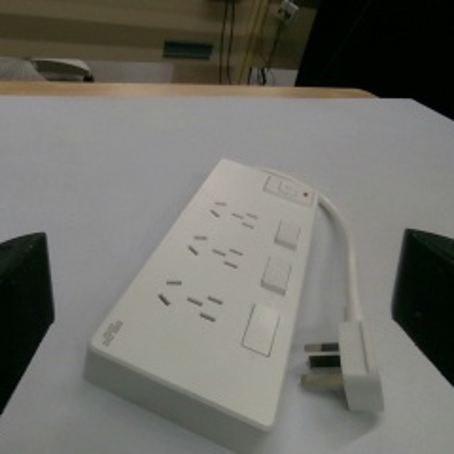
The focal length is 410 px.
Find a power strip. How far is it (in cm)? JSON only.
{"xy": [190, 345], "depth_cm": 18.8}
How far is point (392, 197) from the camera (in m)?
0.396
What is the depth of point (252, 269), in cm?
23.7
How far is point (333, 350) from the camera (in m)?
0.209
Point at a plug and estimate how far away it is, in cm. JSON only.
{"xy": [343, 364], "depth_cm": 19.0}
